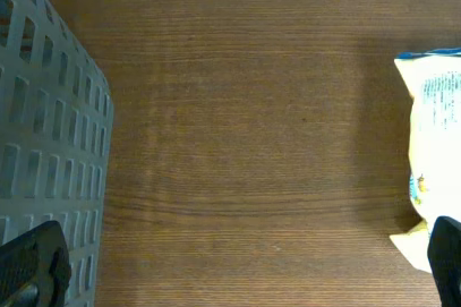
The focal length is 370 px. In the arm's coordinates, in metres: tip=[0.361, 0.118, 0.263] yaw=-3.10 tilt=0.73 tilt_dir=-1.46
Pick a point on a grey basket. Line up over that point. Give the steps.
Grey basket: at (1, 126)
Where the gripper would land: (264, 219)
Error right in the image: about -0.122 m
Error up in the image: about 0.045 m
Image right, in the arm's axes = (cos(yaw), sin(yaw)) = (cos(-3.10), sin(-3.10)) = (-0.999, -0.042)
Image up, in the arm's axes = (-sin(yaw), cos(yaw)) = (0.042, -0.999)
Move = error right * image right + error up * image up = -0.122 * (-0.999, -0.042) + 0.045 * (0.042, -0.999) = (0.124, -0.040) m
Goal = tip + move = (0.361, 0.118) + (0.124, -0.040) = (0.485, 0.078) m
Distance to move = sqrt(0.124^2 + (-0.040)^2) = 0.130 m
Lined up before moving (within 0.02 m)? 0.130 >= 0.02, so no
